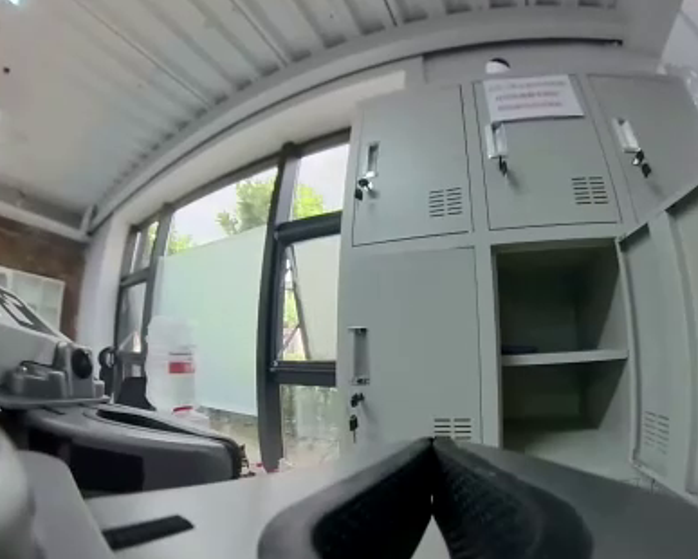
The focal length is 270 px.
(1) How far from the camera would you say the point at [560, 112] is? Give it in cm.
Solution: 43.2
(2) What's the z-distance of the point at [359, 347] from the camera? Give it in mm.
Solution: 508
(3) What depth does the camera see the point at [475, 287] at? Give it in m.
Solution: 0.445
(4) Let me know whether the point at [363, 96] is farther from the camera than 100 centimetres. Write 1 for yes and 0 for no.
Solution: 1
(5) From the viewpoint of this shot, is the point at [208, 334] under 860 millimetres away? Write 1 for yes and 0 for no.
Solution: 0
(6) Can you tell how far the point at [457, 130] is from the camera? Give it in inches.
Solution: 21.4
